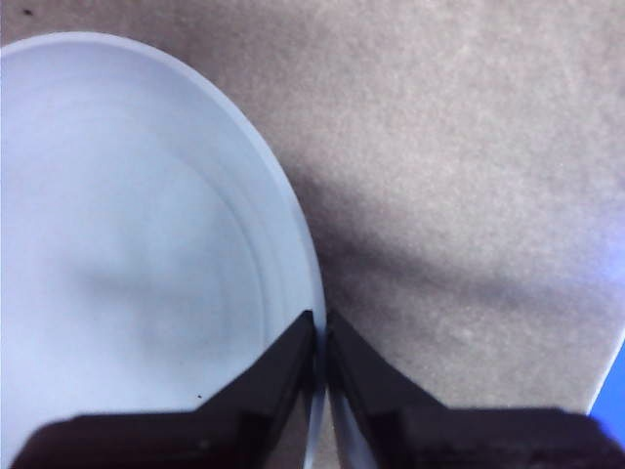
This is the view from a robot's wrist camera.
Need depth of the plate at x=127, y=245 from the camera.
(a) 7.8 cm (b) 16.6 cm (c) 35.4 cm
b
camera to the spot at pixel x=378, y=84 distance pls
(a) 15.9 cm (b) 28.8 cm
a
How far away from the viewer does the spot at pixel x=54, y=151 sit?
(a) 16.2 cm (b) 33.7 cm (c) 7.8 cm
a
What's the range from the camera to the spot at pixel x=359, y=81?
(a) 30.8 cm (b) 8.3 cm (c) 16.0 cm (d) 4.3 cm
c
Next, the distance between the spot at pixel x=54, y=151 and the plate at x=127, y=245.
(a) 4.3 cm (b) 2.0 cm
a
Distance of the spot at pixel x=122, y=395 from the lens?
(a) 35.2 cm (b) 16.5 cm
b
Checking: how far is the spot at pixel x=523, y=60 from my camera right now?
(a) 32.1 cm (b) 6.9 cm (c) 14.9 cm (d) 68.9 cm
c
Say the depth of the spot at pixel x=568, y=102.
(a) 7.9 cm (b) 14.7 cm
b
